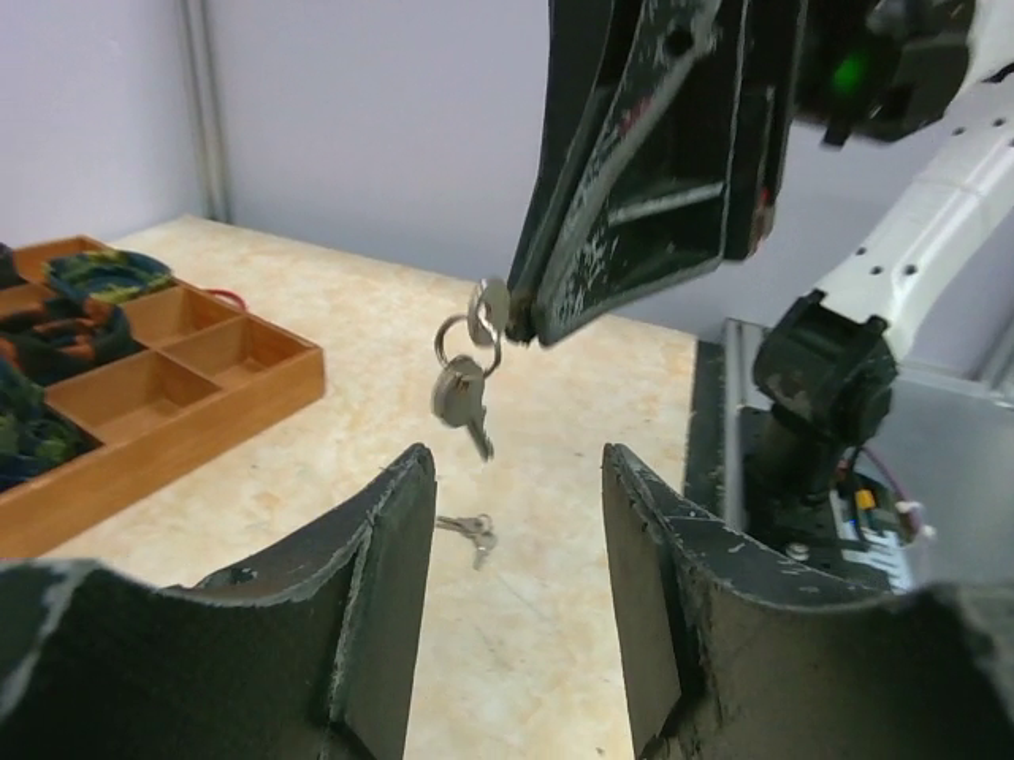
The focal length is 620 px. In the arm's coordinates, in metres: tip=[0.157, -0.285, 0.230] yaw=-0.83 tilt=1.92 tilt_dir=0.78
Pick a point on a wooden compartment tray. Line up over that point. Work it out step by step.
Wooden compartment tray: at (213, 395)
Where the gripper would land: below the image
Offset right in the image ≈ -0.206 m
Offset up in the image ≈ 0.247 m
Image right, in the arm's axes = (cos(yaw), sin(yaw)) = (cos(-0.83), sin(-0.83)) = (0.675, -0.738)
Image up, in the arm's axes = (-sin(yaw), cos(yaw)) = (0.738, 0.675)
Move = offset right · image right + offset up · image up = -0.206 · (0.675, -0.738) + 0.247 · (0.738, 0.675) = (0.043, 0.319) m
Goal = tip + move = (0.157, -0.285) + (0.043, 0.319) = (0.200, 0.034) m
Length of the move = √(0.043² + 0.319²) = 0.322 m
Lined up before moving (within 0.02 m)? 0.322 ≥ 0.02, so no
